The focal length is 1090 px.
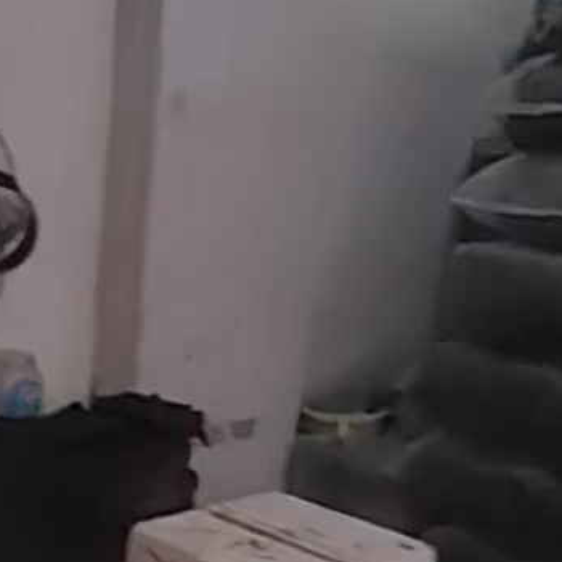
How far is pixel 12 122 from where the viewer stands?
7.739 feet

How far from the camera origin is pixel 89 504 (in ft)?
5.337

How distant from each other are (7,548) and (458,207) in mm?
996

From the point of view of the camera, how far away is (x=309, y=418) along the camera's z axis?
2.394 metres

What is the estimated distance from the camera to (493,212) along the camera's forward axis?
1.991 meters

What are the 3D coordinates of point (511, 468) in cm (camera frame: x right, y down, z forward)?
(44.6, 36.3, 210.0)

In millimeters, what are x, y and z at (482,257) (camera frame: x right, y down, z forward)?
(376, -43, 2036)

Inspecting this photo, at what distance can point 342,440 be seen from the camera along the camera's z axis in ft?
7.667

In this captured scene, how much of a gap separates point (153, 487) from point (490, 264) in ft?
2.573

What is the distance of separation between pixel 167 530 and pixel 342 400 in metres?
0.896

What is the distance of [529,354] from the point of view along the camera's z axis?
2044mm

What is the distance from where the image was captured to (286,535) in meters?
1.485

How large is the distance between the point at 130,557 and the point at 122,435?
0.291 metres

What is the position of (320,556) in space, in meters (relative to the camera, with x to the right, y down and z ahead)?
(0.052, 0.364, 1.427)

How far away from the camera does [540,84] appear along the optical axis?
6.786 ft

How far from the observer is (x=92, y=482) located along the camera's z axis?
165.3 cm
